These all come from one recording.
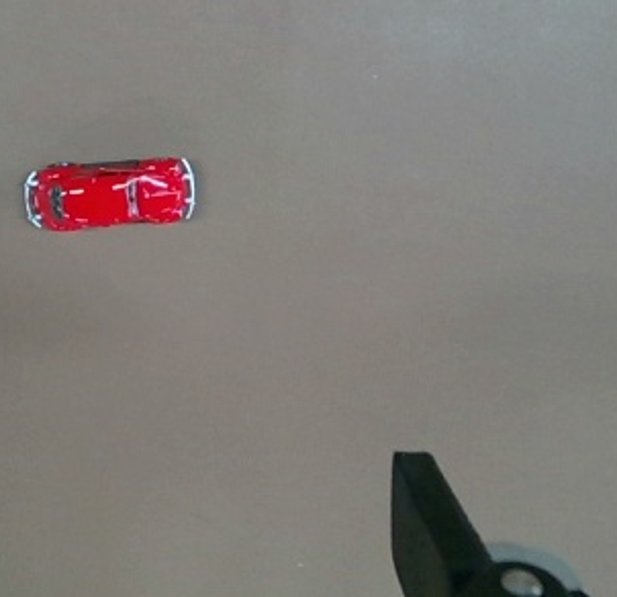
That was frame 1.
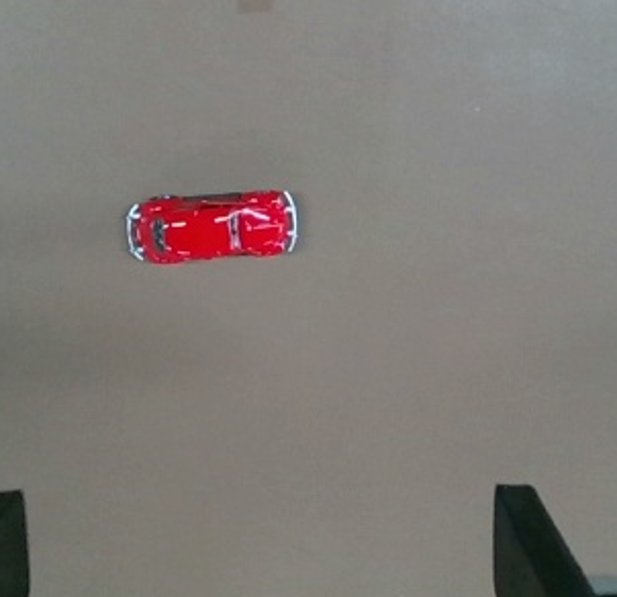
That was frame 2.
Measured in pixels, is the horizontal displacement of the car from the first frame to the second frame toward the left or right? right
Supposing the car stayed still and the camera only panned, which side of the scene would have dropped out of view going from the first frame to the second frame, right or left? right
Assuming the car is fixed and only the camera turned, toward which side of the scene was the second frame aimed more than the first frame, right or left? left
